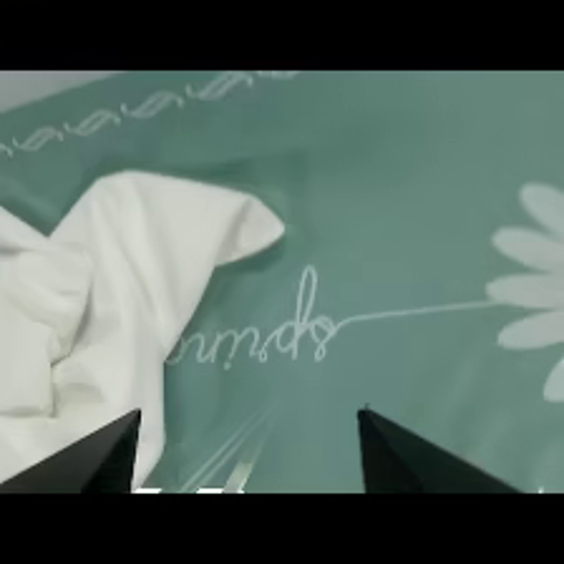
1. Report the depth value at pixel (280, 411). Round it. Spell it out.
eleven inches
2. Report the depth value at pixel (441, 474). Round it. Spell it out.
six inches
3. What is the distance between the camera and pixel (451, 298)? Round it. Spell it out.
ten inches
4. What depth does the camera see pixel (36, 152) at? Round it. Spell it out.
twelve inches
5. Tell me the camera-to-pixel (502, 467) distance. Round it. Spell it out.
ten inches
